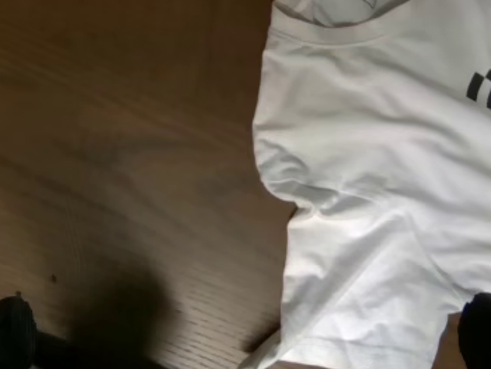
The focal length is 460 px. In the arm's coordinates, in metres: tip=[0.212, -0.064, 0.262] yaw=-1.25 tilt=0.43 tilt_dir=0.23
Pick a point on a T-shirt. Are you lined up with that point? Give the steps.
T-shirt: pixel (474, 117)
Spot straight below the gripper: (232, 191)
Gap right in the picture ≈ 0.190 m
Gap up in the picture ≈ 0.060 m
Picture right, in the arm's axes = (cos(yaw), sin(yaw)) = (cos(-1.25), sin(-1.25)) = (0.315, -0.949)
Picture up, in the arm's axes = (-sin(yaw), cos(yaw)) = (0.949, 0.315)
Move = gap right × picture right + gap up × picture up = 0.190 × (0.315, -0.949) + 0.060 × (0.949, 0.315) = (0.117, -0.161) m
Target = tip + move = (0.212, -0.064) + (0.117, -0.161) = (0.329, -0.225) m
Length of the move = √(0.117² + (-0.161)²) = 0.199 m
Lined up (within 0.02 m)? 0.199 ≥ 0.02, so no
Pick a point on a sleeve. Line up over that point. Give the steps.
Sleeve: pixel (372, 300)
Spot straight below the gripper: (232, 191)
Gap right in the picture ≈ 0.113 m
Gap up in the picture ≈ -0.087 m
Picture right, in the arm's axes = (cos(yaw), sin(yaw)) = (cos(-1.25), sin(-1.25)) = (0.315, -0.949)
Picture up, in the arm's axes = (-sin(yaw), cos(yaw)) = (0.949, 0.315)
Move = gap right × picture right + gap up × picture up = 0.113 × (0.315, -0.949) + (-0.087) × (0.949, 0.315) = (-0.047, -0.135) m
Target = tip + move = (0.212, -0.064) + (-0.047, -0.135) = (0.165, -0.199) m
Length of the move = √((-0.047)² + (-0.135)²) = 0.143 m
Lined up before moving (within 0.02 m)? 0.143 ≥ 0.02, so no
